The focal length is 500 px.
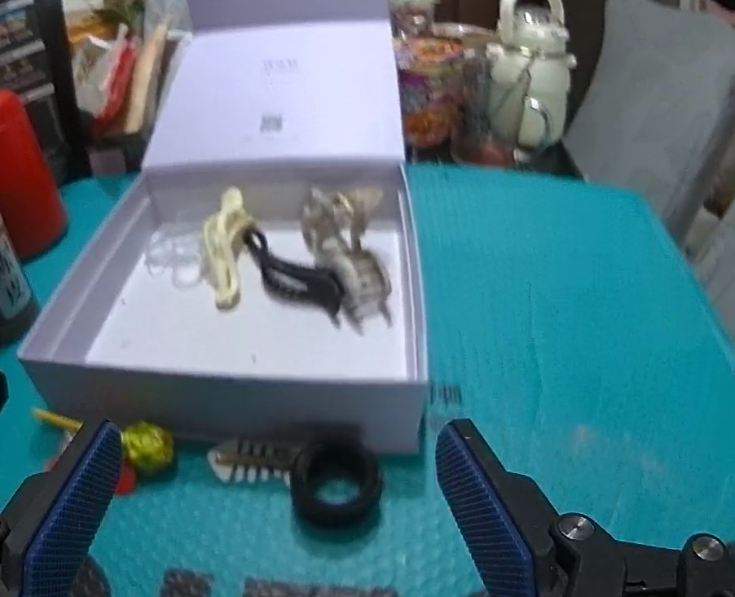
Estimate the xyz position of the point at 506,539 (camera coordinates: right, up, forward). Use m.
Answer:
(0.026, -0.043, 0.081)

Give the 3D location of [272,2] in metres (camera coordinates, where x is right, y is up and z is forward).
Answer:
(-0.091, 0.321, 0.470)

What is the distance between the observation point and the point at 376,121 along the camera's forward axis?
0.41 metres

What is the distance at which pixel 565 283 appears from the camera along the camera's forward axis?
0.36 m

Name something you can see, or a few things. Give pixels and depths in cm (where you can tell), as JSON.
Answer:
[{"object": "black ring", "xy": [337, 481]}, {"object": "fishbone clip", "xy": [254, 454], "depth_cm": 25.2}]

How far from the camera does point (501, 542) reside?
83 mm

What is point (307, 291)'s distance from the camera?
13.39 inches

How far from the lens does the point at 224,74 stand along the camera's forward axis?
441 millimetres

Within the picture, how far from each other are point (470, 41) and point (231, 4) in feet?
1.47

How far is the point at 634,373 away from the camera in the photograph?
0.973 feet

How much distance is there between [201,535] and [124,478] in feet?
0.18

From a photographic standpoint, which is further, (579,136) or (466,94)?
(579,136)

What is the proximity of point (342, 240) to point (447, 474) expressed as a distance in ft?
0.82

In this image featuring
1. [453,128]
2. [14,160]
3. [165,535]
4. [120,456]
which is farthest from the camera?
[453,128]

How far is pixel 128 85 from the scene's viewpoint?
0.45m

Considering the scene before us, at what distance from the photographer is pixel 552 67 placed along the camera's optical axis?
1.625 feet

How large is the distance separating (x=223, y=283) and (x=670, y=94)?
70.8 centimetres

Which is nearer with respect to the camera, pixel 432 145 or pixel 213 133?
pixel 213 133
